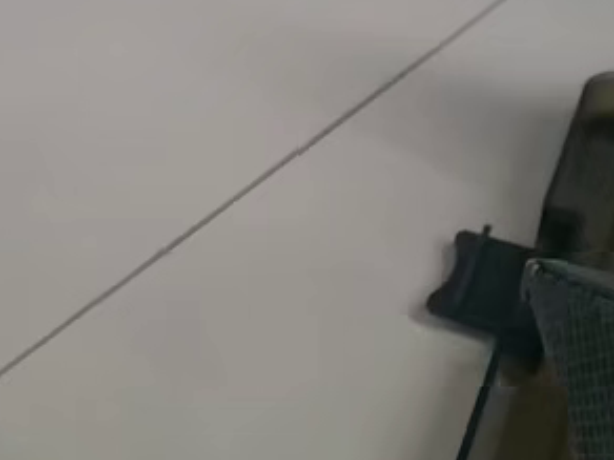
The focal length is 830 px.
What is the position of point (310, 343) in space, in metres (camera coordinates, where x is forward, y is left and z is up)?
(0.219, 0.000, -0.030)

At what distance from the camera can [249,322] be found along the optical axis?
0.739ft

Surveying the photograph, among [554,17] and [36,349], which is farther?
[554,17]

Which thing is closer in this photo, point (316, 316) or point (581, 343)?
point (581, 343)

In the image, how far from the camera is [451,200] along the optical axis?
26.4cm

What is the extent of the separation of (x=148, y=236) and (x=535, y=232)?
11.3 cm

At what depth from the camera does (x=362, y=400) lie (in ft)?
0.674

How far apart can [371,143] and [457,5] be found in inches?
4.40

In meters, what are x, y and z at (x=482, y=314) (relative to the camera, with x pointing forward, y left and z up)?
(0.226, -0.044, -0.022)

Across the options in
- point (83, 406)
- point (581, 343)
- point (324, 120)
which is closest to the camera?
point (581, 343)

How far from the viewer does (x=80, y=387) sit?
20.7 centimetres

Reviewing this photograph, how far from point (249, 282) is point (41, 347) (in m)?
0.061

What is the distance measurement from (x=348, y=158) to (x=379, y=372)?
0.091m

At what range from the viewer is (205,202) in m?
0.263

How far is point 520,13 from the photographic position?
1.177 feet

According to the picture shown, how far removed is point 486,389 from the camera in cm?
20.7

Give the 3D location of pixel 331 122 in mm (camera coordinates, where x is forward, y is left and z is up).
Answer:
(298, -8, 38)

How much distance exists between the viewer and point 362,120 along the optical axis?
0.298 m

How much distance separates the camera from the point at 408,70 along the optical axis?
326 mm

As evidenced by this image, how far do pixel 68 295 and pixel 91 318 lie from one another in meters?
0.012

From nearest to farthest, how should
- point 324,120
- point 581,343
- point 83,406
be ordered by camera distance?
point 581,343, point 83,406, point 324,120
